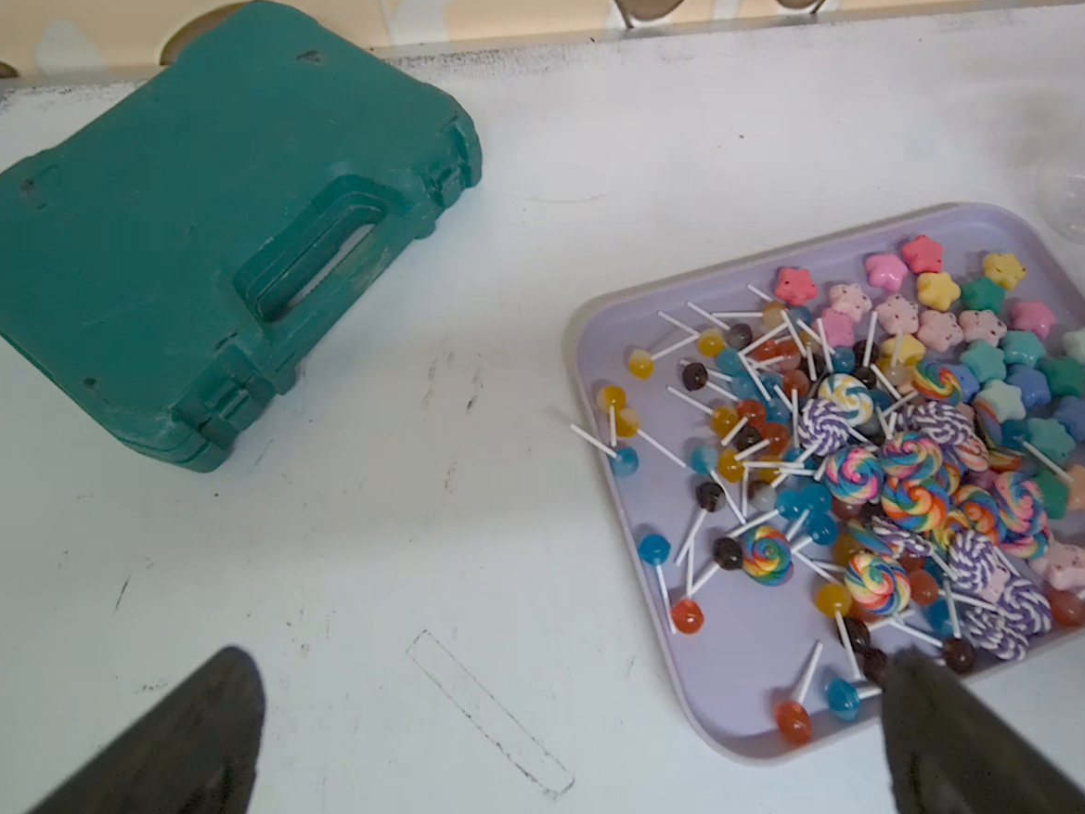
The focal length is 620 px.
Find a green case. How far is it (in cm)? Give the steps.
Position in the image: (207, 237)
Opposite edges: (47, 378), (352, 45)
Size in the image = sqrt((352 - 47)^2 + (378 - 45)^2) = 452 px
Physical size ≈ 23.9 cm
Depth = focal length * physical size / size in the image = 620 * 23.9 / 452 = 32.8 cm
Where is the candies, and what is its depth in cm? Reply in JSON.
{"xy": [898, 469], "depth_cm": 30.5}
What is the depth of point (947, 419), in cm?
31.8
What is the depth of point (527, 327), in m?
0.37
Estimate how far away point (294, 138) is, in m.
0.36
